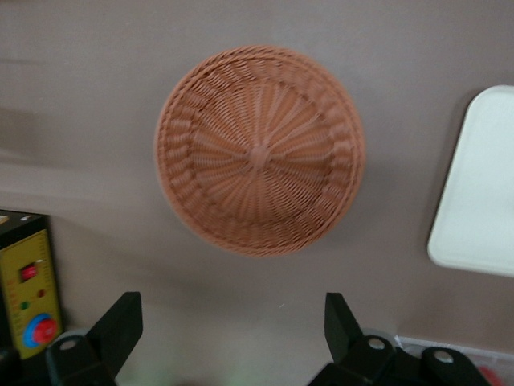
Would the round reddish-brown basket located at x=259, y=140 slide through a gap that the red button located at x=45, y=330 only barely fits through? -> no
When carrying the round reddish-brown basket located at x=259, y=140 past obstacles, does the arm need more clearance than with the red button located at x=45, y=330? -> yes
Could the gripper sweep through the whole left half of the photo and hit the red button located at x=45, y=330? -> yes
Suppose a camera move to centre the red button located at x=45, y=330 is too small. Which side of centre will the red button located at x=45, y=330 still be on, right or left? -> left
